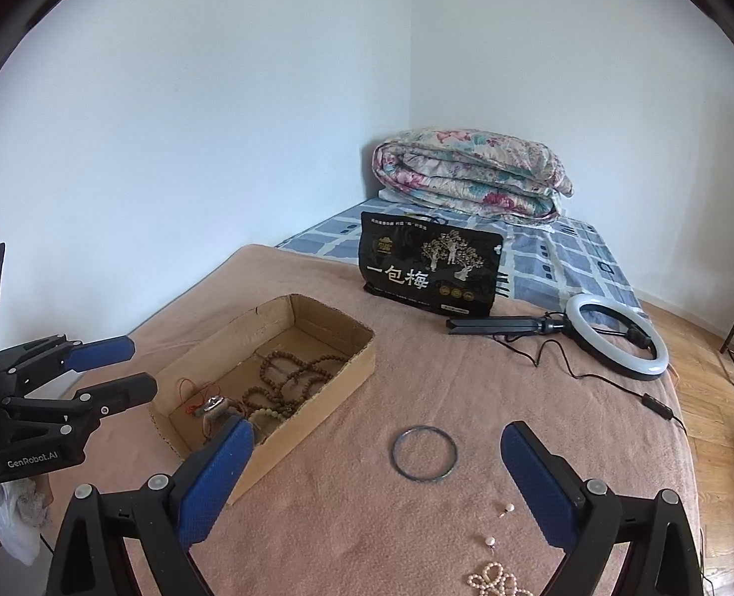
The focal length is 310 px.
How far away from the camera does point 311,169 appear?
0.87 m

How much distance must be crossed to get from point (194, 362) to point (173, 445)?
13.3 centimetres

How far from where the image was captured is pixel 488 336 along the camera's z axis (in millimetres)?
453

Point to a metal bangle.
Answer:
(423, 453)

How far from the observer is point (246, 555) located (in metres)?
0.19

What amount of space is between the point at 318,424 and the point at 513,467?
262mm

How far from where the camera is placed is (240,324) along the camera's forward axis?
39.3 cm

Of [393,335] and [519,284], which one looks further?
[519,284]

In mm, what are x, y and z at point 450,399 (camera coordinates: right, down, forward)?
(102, 123, 350)

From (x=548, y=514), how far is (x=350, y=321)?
0.34 m

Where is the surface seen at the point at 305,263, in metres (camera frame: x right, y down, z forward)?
(-0.133, -0.075, 0.653)

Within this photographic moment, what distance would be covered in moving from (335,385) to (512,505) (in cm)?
22.1

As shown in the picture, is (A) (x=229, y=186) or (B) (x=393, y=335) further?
(A) (x=229, y=186)

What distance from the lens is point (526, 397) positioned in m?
0.34

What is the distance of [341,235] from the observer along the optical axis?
86.4 centimetres

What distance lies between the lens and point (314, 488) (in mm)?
253

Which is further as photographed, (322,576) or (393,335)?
(393,335)

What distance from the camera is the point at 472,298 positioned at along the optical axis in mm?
452
